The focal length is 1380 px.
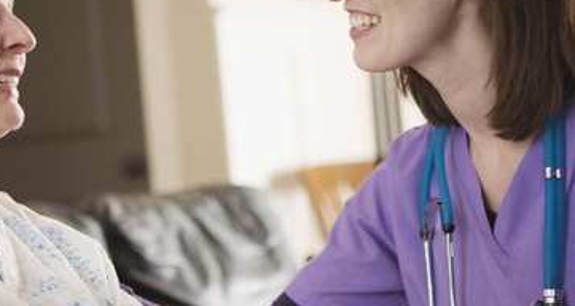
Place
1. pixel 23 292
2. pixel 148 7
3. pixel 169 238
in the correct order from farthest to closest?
pixel 148 7
pixel 169 238
pixel 23 292

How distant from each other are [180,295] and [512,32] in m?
1.71

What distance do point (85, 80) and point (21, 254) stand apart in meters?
3.28

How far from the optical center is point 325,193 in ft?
16.9

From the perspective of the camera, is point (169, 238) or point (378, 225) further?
point (169, 238)

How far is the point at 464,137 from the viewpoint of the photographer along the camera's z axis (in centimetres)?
177

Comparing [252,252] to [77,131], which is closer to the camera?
[252,252]

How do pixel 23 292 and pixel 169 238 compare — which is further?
pixel 169 238

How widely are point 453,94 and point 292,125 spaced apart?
140 inches

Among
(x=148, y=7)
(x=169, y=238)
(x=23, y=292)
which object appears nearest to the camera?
(x=23, y=292)

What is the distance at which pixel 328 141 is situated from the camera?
17.8 ft

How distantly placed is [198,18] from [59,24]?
1.63 feet

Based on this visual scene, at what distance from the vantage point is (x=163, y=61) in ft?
16.0

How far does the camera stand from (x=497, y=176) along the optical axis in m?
1.72

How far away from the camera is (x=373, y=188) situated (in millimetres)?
1851

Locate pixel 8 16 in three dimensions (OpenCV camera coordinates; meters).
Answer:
(-0.34, -0.17, 1.67)

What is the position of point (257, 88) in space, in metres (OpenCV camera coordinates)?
(-0.11, -0.24, 5.08)

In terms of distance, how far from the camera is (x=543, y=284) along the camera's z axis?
1.60 m

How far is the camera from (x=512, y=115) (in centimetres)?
163

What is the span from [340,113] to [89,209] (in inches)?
96.6

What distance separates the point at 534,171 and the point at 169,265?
1.68 m

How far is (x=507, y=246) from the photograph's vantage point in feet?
5.48

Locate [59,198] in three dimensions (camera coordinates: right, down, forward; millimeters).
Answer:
(-820, 164, 4930)
